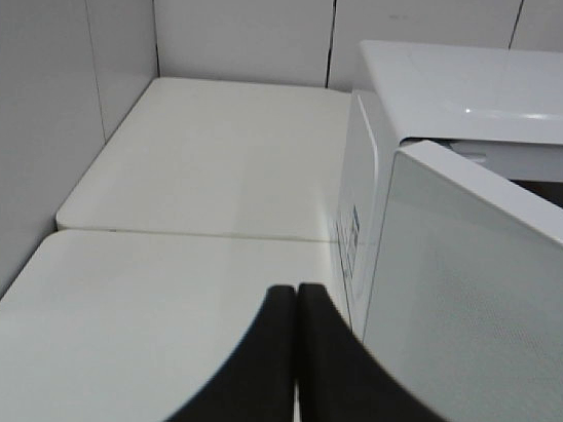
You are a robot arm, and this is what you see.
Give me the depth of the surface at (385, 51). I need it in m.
about 0.496 meters
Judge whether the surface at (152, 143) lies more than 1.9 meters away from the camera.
nope
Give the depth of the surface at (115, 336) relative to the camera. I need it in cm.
about 50.8 centimeters
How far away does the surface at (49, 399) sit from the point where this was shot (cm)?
about 44.4 centimeters
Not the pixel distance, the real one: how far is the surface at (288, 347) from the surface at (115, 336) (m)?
about 0.459 meters
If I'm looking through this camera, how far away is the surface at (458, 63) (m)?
about 0.474 meters
